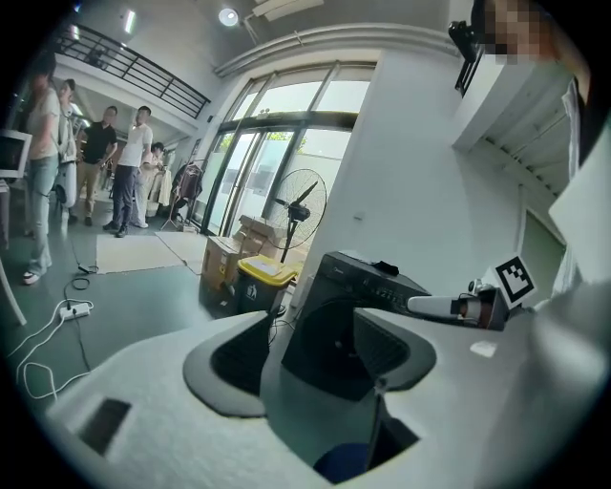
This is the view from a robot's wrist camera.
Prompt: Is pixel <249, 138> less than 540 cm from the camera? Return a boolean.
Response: True

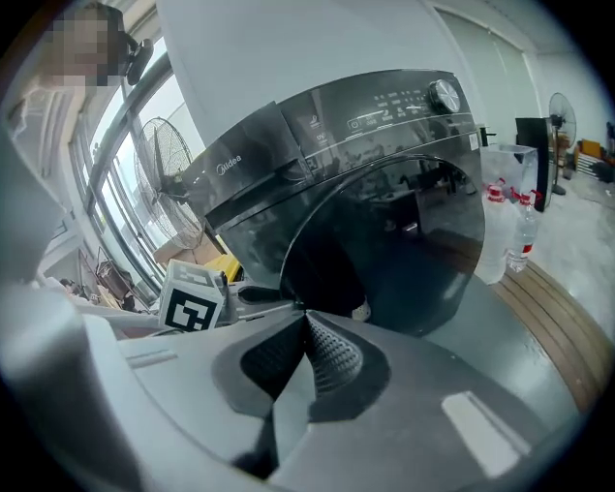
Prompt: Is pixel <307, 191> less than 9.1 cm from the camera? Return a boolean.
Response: False

